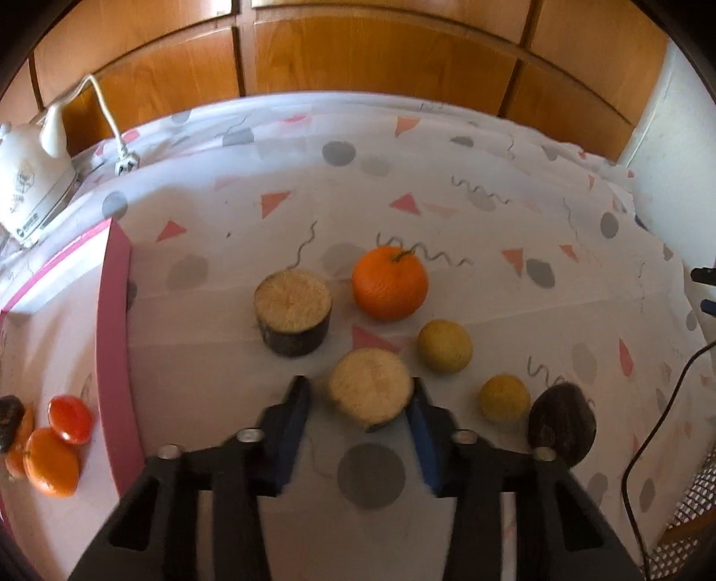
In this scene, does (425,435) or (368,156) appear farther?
(368,156)

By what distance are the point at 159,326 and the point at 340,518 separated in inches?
5.47

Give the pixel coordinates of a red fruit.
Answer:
(69, 419)

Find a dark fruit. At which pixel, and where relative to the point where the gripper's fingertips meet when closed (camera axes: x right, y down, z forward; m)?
(561, 422), offset (0.096, 0.017, -0.037)

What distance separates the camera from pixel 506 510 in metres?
0.10

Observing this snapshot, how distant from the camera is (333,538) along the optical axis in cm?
8.8

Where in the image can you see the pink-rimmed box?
(113, 340)

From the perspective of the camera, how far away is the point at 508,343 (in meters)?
0.15

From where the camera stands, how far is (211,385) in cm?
11.9

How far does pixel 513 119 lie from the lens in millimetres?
314

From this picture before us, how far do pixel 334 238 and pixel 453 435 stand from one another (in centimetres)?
14.1

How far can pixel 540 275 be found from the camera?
0.588 ft

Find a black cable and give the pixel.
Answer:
(654, 431)

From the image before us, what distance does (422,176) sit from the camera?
0.740 ft

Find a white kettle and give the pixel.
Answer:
[31, 188]

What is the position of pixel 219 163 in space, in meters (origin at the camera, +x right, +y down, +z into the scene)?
(-0.121, -0.132, 0.198)

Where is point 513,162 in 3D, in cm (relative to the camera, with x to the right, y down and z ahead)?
(18.2, -17.2, 24.4)

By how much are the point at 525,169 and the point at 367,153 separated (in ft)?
0.63

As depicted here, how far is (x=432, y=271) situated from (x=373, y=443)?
0.361 feet

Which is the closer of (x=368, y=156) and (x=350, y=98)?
(x=368, y=156)

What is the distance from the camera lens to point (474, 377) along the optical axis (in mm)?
135
